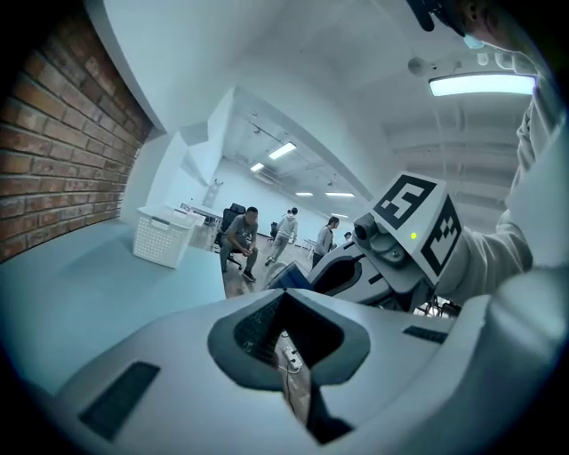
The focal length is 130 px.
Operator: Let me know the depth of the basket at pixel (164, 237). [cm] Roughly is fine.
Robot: 45
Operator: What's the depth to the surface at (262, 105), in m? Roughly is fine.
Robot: 1.06
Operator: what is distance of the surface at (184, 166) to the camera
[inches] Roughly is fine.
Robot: 68
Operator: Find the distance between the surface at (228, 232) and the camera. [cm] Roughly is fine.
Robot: 202
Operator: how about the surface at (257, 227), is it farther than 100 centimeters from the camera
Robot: yep
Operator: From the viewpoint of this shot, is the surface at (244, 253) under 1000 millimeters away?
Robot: nope
